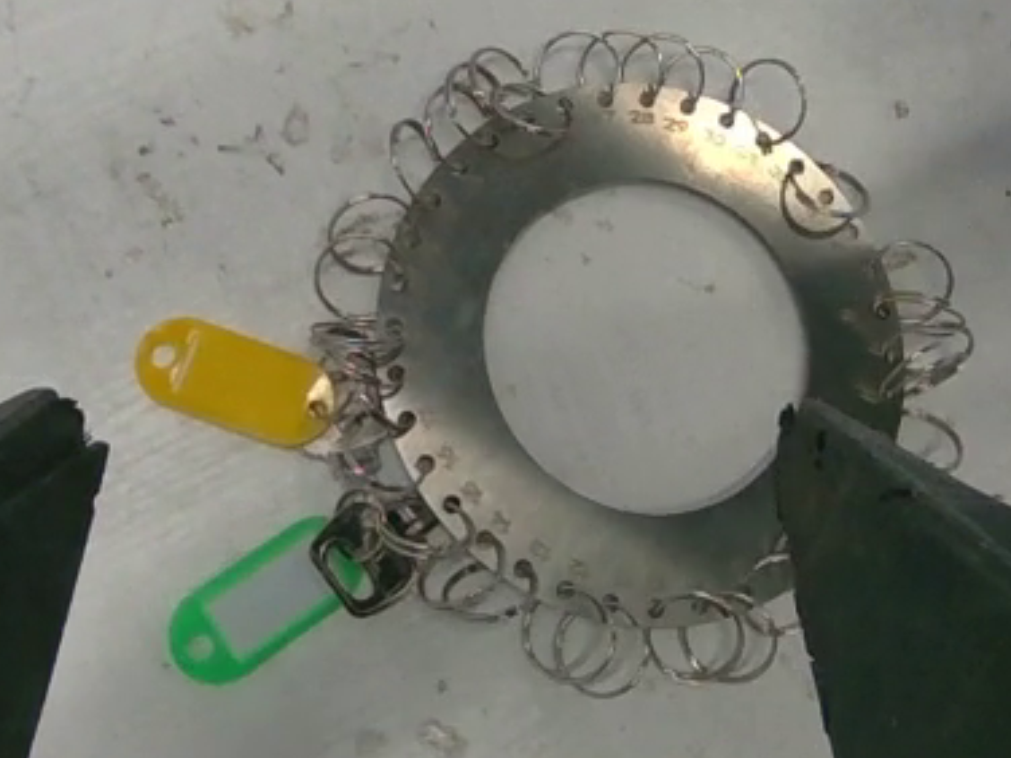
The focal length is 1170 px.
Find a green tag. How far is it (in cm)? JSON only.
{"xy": [262, 600], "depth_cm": 27.1}
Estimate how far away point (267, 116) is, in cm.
29.8
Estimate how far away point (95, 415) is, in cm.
27.5
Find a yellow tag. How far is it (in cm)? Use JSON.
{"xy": [224, 377], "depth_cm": 28.0}
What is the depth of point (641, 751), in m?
0.279
